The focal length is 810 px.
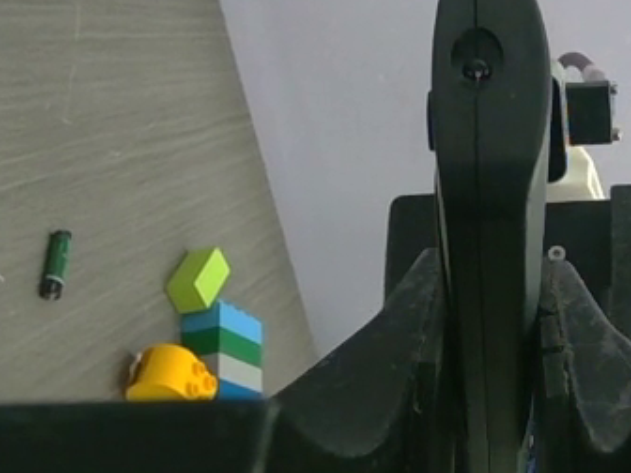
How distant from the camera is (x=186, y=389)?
1.885 ft

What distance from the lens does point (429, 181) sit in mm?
824

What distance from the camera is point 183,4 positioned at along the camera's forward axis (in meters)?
0.758

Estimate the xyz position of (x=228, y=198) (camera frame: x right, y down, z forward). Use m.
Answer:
(-0.074, -0.036, 0.765)

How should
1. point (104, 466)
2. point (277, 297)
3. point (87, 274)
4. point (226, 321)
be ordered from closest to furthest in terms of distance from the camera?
point (104, 466)
point (87, 274)
point (226, 321)
point (277, 297)

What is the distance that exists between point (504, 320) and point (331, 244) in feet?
2.519

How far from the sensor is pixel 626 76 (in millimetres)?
744

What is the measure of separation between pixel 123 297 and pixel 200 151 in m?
0.179

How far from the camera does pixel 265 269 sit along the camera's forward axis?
0.807 meters

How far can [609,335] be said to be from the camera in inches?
3.79

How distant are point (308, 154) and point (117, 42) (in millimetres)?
254

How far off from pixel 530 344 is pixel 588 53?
2.331 ft

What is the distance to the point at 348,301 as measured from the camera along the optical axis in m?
0.877

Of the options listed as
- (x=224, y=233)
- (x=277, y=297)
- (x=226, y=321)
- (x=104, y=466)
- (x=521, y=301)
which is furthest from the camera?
(x=277, y=297)

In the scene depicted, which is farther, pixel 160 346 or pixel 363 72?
pixel 363 72

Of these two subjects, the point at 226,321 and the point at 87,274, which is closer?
the point at 87,274

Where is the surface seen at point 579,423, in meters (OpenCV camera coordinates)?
(0.023, 0.017, 0.069)

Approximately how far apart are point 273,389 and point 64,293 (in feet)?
0.885

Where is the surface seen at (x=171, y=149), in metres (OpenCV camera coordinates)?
(-0.111, -0.072, 0.694)

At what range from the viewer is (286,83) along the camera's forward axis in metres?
0.843

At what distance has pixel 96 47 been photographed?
62.4cm

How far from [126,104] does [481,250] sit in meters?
0.584

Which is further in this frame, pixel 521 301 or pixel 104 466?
pixel 521 301
